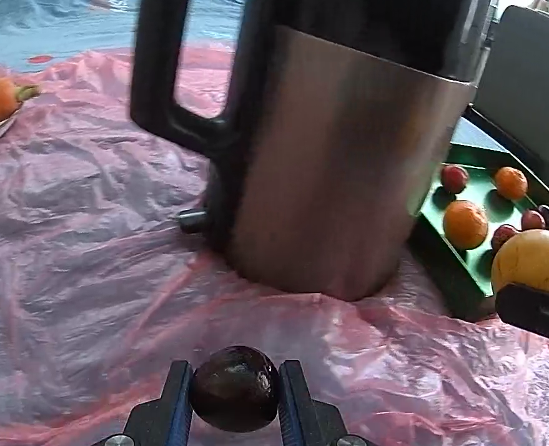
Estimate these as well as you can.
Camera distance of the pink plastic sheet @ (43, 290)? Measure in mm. About 192 millimeters from the camera.
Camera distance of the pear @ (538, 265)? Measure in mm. About 140 millimeters from the camera.
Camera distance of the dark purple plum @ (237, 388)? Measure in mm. About 97 millimeters from the camera.
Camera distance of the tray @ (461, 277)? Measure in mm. About 252 millimeters from the camera.
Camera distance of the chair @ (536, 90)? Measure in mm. About 956 millimeters from the camera.
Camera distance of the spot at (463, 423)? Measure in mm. About 180 millimeters from the camera.
